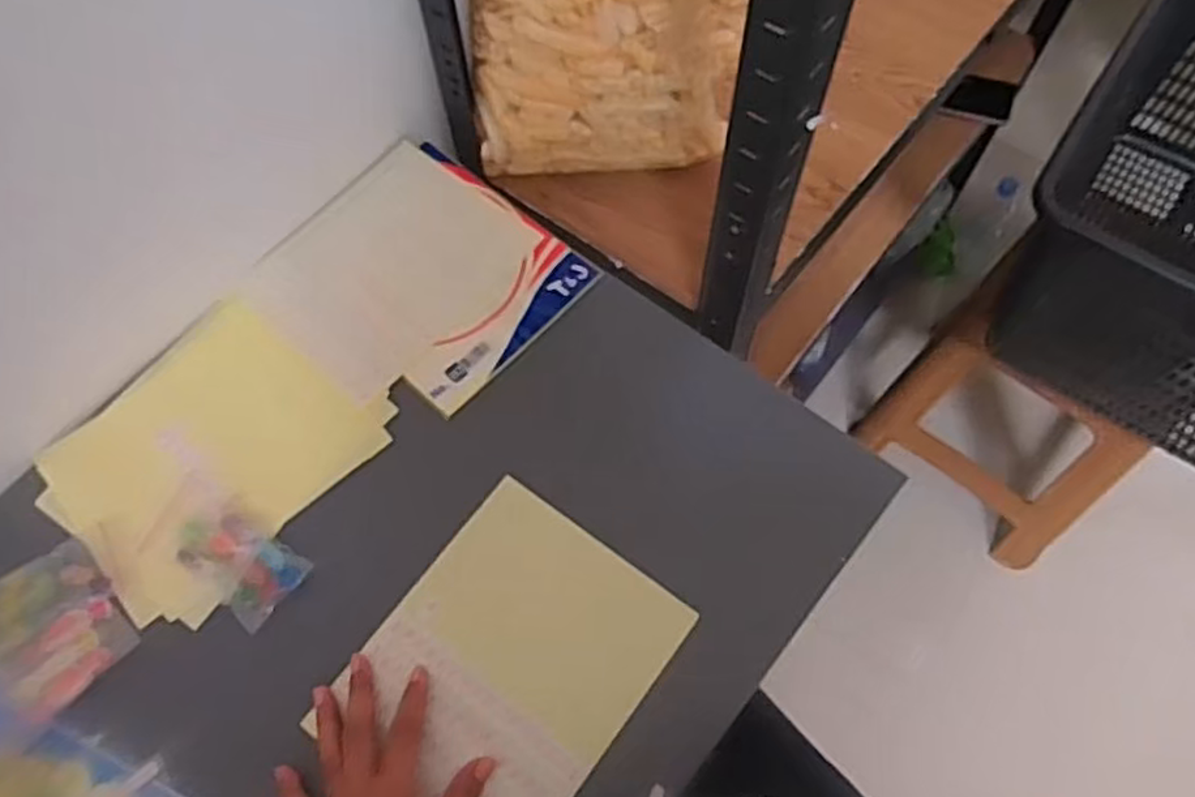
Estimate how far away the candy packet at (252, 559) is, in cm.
56.6
